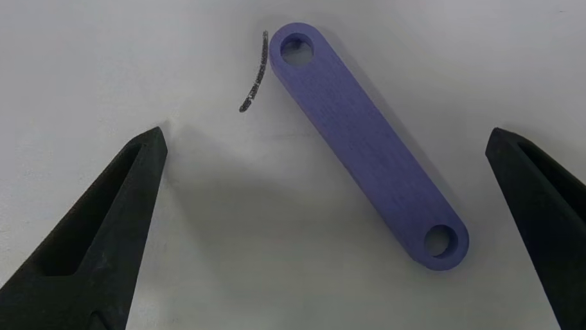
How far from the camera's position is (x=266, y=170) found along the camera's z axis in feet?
0.433

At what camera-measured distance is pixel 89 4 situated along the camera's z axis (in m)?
0.135

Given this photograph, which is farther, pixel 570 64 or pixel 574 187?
pixel 570 64

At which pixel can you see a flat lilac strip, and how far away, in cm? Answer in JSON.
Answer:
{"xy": [366, 144], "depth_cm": 12.1}

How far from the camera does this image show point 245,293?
129 millimetres

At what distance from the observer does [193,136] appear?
0.132 m

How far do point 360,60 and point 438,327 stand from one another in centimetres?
8.9

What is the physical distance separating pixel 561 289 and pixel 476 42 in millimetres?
84

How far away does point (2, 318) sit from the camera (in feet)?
0.222

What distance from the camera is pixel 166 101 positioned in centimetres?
13.3

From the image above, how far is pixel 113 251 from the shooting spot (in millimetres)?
84

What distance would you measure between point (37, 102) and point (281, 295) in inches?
3.89

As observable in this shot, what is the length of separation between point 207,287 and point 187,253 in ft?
0.040

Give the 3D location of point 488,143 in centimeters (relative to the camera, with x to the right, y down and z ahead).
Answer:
(5.8, -0.6, 12.2)

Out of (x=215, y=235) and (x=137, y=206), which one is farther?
(x=215, y=235)

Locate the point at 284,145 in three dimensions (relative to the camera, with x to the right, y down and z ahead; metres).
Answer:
(-0.002, -0.006, 0.133)

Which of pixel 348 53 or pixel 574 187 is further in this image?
pixel 348 53

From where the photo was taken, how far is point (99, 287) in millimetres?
77
